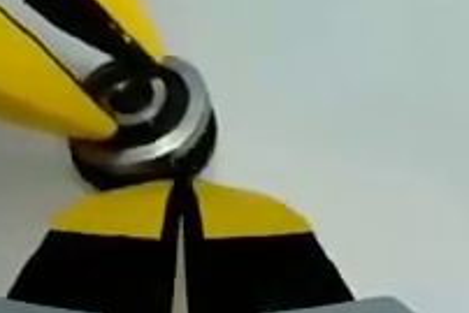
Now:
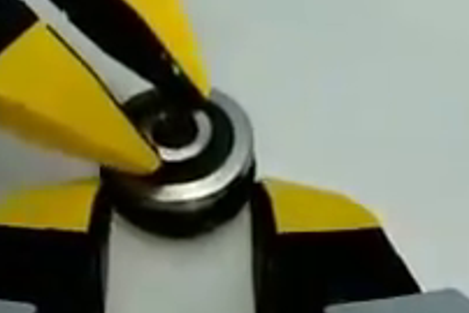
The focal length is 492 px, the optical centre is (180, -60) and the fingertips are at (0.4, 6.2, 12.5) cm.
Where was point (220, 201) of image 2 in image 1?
[179, 160]
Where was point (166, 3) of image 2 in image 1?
out of view
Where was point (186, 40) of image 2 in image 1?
[133, 9]
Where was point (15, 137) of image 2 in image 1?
out of view
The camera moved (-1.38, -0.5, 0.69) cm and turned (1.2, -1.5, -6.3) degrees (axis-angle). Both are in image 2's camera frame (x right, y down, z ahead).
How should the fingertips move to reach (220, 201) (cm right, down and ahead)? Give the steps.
Same point in image 1: (179, 160)
Lens distortion: too large to triangulate
Estimated depth ≈ 11.2 cm
Right of the camera ≈ 1.0 cm
Down from the camera ≈ 6.6 cm
From the fingertips = (right, down, depth) - fingertips = (1.0, 6.6, 11.2) - (0.4, 6.2, 12.5) = (0.6, 0.4, -1.3) cm
Between the fingers? yes
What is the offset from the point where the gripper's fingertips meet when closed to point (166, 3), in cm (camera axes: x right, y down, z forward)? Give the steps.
Same point in image 1: out of view, so can't triangulate
Estimated depth ≈ 13.1 cm
Right of the camera = (x - centre x) · depth / focal length = (166 - 180) · 13.1 / 492 = -0.4 cm
Down from the camera = (y - centre y) · depth / focal length = (3 - (-60)) · 13.1 / 492 = 1.7 cm
From the fingertips = (right, down, depth) - fingertips = (-0.4, 1.7, 13.1) - (0.4, 6.2, 12.5) = (-0.8, -4.5, 0.6) cm
Between the fingers? no
